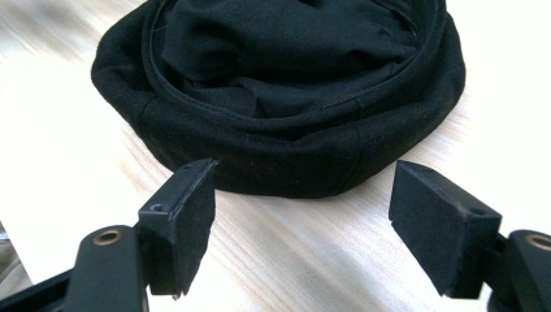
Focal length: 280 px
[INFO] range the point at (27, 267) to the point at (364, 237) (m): 0.179
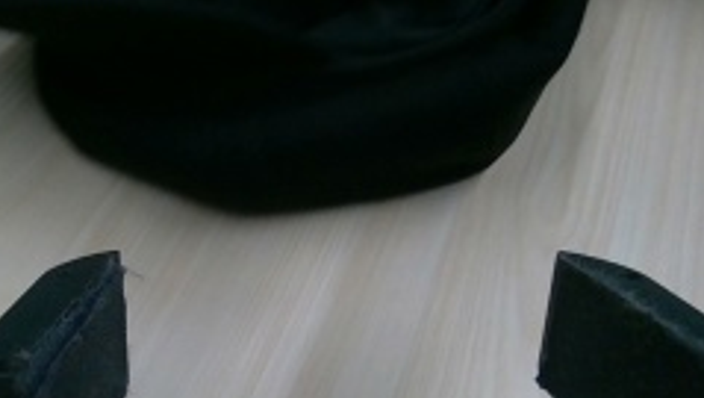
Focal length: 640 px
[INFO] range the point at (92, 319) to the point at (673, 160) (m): 0.261
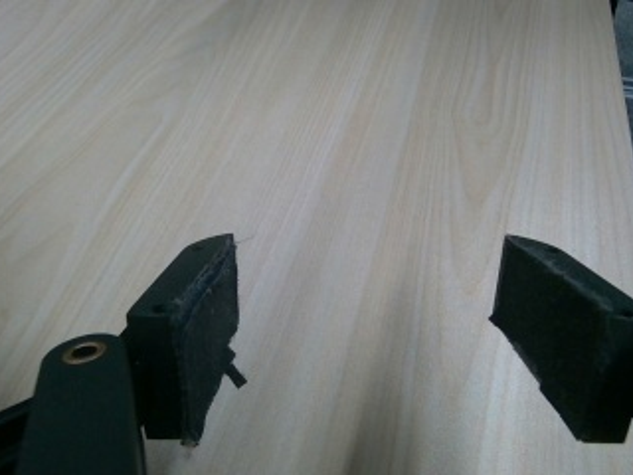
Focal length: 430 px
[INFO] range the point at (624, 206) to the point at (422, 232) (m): 0.090
